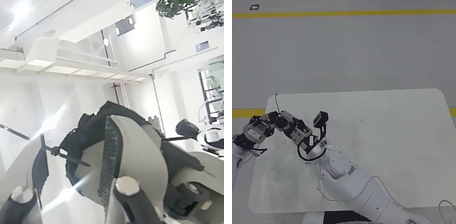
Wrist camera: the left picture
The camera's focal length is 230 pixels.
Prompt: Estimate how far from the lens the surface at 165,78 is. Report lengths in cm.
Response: Looks like 750.0 centimeters.

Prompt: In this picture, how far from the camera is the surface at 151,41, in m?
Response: Somewhere near 7.445 meters.

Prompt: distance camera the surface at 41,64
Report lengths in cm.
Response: I'd estimate 578.9 centimeters.

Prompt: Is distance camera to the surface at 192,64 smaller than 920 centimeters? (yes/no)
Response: yes

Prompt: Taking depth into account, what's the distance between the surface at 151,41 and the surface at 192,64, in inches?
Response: About 55.1 inches apart.

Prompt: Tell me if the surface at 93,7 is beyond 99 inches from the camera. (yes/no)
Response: yes

